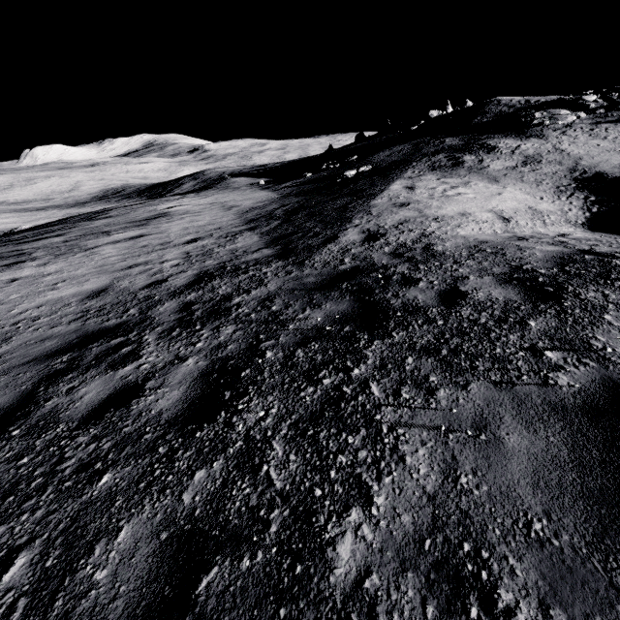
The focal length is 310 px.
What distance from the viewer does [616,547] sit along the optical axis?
4.76 ft

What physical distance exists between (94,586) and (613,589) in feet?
8.10

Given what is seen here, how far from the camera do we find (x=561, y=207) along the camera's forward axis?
10492 millimetres

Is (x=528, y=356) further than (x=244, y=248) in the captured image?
No

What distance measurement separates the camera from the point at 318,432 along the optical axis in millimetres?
2357

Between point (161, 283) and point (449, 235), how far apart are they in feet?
21.3

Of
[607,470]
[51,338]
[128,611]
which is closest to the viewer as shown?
[128,611]

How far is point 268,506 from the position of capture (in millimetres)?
1891

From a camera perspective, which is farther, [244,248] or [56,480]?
[244,248]

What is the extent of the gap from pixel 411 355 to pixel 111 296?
5942mm

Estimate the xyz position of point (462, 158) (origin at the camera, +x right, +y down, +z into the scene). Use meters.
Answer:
(8.40, -8.34, 17.06)

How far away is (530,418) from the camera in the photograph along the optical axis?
2.19m

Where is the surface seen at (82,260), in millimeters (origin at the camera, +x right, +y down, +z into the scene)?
(-6607, -1451, 9016)

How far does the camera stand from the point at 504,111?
27.1 m

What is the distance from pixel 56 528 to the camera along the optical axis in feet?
6.46

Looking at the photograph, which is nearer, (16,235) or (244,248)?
(244,248)

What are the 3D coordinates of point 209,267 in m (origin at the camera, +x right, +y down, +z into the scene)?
(-2.36, -0.99, 7.30)

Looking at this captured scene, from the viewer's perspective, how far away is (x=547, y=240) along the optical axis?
253 inches

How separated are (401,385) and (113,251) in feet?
33.4

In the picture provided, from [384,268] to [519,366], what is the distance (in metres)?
3.22

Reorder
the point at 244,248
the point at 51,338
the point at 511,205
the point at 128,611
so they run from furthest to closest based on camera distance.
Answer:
the point at 511,205 > the point at 244,248 > the point at 51,338 > the point at 128,611

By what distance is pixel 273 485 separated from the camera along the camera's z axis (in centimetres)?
201

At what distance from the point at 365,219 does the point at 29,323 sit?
7.86 meters
